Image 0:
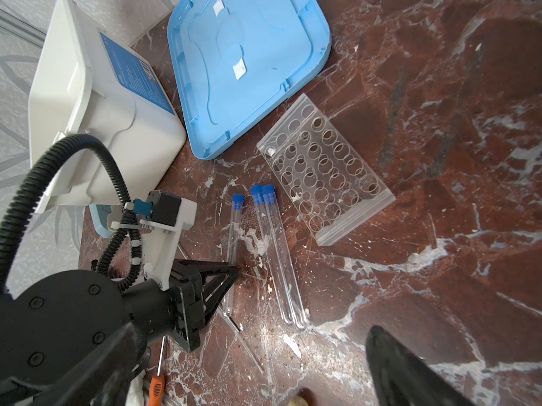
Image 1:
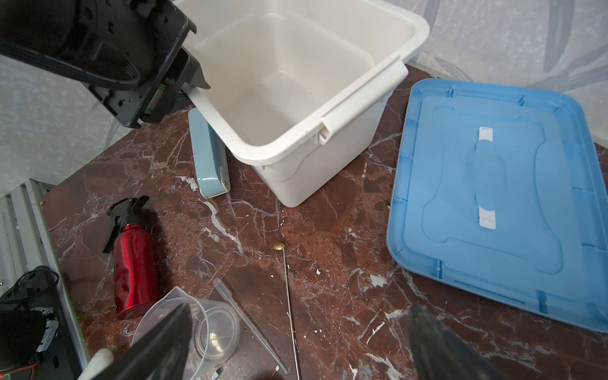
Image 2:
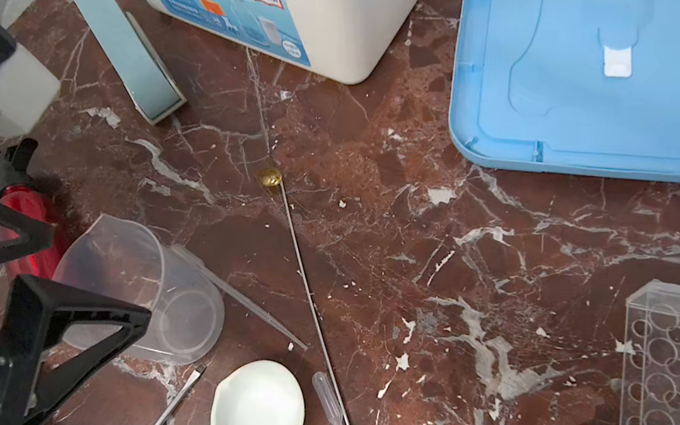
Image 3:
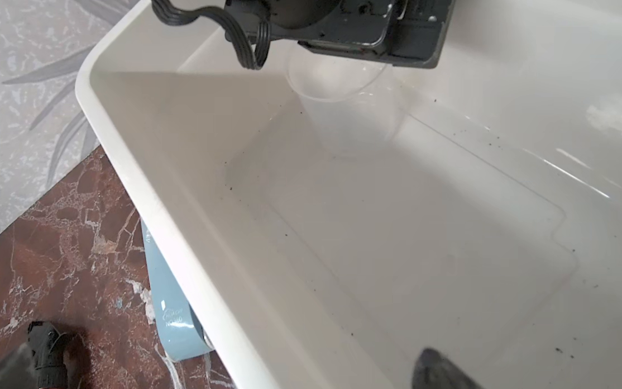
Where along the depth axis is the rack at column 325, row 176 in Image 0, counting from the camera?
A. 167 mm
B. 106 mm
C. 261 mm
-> C
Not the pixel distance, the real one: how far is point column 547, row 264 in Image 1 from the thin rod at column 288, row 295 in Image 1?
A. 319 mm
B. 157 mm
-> A
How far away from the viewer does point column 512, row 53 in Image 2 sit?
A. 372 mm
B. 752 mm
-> A
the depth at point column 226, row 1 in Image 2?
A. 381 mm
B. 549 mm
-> A
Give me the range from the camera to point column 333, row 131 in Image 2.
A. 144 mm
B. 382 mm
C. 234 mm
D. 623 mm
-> B
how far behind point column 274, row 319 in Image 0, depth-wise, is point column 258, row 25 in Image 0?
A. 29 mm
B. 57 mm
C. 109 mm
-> B
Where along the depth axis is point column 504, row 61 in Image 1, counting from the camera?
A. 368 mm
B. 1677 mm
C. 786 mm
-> A
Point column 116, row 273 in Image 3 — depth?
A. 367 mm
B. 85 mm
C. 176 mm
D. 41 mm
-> A
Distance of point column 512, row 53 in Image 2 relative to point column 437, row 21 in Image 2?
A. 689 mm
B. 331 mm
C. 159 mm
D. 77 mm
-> D
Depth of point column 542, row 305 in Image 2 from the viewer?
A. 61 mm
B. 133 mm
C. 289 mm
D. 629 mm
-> C
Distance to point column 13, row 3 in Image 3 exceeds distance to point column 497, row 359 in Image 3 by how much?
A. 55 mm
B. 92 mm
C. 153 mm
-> A
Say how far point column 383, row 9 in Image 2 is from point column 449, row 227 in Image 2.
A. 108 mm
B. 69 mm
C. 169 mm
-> C
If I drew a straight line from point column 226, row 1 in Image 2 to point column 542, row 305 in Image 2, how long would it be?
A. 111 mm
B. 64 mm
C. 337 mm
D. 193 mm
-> C
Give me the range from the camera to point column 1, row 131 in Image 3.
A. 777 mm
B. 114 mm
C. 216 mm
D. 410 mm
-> D
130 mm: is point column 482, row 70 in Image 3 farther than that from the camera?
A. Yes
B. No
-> A
